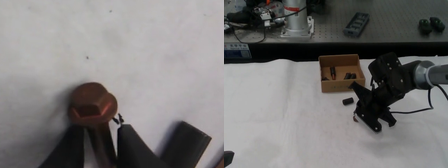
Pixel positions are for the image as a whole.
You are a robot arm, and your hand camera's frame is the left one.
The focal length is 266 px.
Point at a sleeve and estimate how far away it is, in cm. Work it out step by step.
Location: (188, 147)
Edge pixels: (167, 141), (199, 160)
Apparent size = √((199 - 167)² + (160 - 141)²) = 37 px
True size ≈ 2.0 cm
Depth = focal length · true size / apparent size = 266 · 2.0 / 37 = 14.4 cm
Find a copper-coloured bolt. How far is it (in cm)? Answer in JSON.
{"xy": [94, 106], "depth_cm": 10.0}
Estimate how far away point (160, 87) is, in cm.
14.7
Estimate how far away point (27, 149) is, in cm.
11.8
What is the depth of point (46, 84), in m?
0.112
